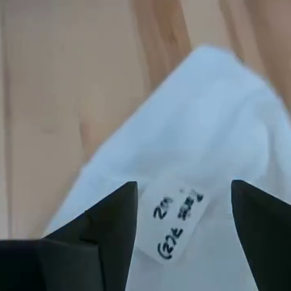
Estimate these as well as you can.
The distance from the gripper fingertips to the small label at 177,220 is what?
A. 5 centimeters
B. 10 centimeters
A
